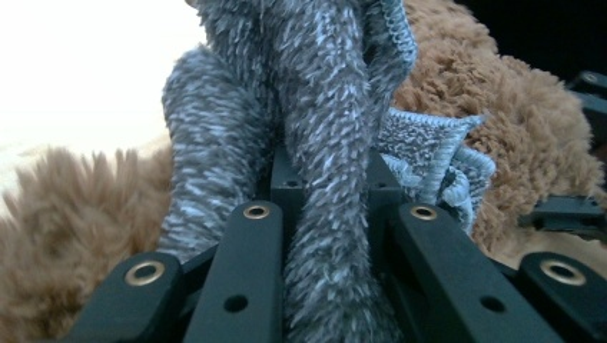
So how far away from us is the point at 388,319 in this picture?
75mm.

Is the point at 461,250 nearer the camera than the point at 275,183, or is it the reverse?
The point at 461,250.

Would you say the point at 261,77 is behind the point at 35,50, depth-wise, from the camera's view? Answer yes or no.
No.

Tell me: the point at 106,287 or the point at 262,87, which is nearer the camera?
The point at 106,287.

